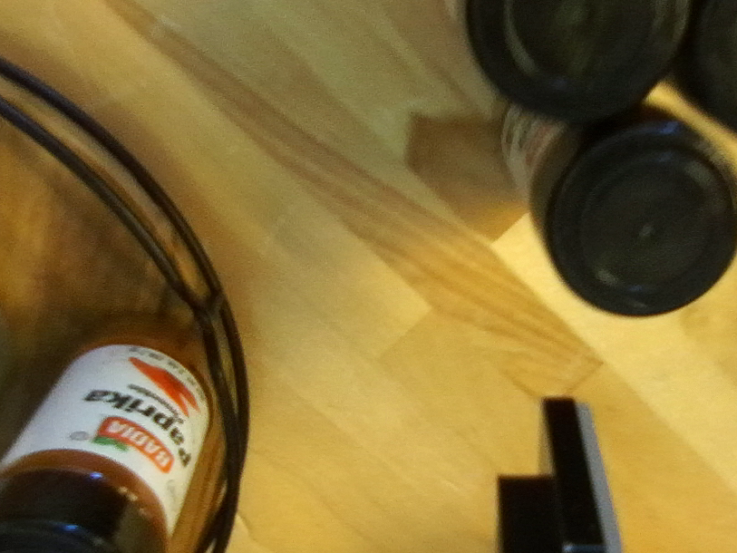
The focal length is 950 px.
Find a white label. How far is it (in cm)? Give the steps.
Location: (121, 412)
Opposite edges: (48, 394), (197, 456)
Size in the image = √((197 - 48)² + (456 - 394)²) = 161 px
True size ≈ 4.0 cm
Depth = focal length × true size / size in the image = 950 × 4.0 / 161 = 23.6 cm
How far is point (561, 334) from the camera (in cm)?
33.1
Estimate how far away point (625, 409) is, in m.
0.346
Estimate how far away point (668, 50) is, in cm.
18.9
